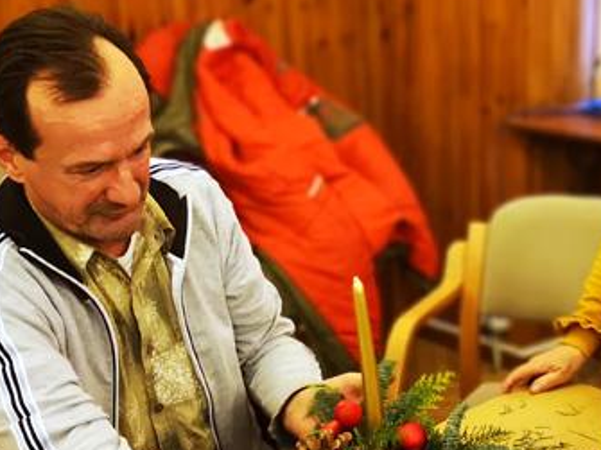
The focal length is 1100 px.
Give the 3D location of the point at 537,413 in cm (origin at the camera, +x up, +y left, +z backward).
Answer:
(-29, -36, -165)

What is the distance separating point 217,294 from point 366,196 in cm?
185

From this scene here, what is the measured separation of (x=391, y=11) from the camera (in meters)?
4.14

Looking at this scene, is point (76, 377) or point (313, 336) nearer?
point (76, 377)

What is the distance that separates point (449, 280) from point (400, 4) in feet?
5.97

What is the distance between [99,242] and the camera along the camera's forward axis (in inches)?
60.4

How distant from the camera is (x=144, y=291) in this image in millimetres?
1585

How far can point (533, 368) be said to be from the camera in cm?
173

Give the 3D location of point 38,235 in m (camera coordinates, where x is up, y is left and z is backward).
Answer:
(-0.02, 0.34, -1.48)

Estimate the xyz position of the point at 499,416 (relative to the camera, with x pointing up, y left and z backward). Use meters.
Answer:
(-0.29, -0.31, -1.65)

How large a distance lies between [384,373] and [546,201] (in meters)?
1.13

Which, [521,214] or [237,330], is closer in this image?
[237,330]

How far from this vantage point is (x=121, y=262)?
156cm

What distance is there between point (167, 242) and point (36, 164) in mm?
245

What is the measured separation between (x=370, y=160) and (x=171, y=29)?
2.50 feet

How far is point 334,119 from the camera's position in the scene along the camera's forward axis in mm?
3639

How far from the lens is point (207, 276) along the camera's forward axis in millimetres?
1672

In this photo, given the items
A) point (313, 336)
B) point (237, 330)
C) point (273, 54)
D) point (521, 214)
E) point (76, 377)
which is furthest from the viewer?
point (273, 54)

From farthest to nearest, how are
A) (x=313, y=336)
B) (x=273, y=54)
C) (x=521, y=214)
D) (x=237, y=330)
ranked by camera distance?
(x=273, y=54) → (x=313, y=336) → (x=521, y=214) → (x=237, y=330)

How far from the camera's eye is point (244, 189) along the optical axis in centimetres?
334

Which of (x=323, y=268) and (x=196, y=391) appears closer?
(x=196, y=391)

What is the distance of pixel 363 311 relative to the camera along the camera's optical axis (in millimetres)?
1246

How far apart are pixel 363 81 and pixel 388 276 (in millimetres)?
791
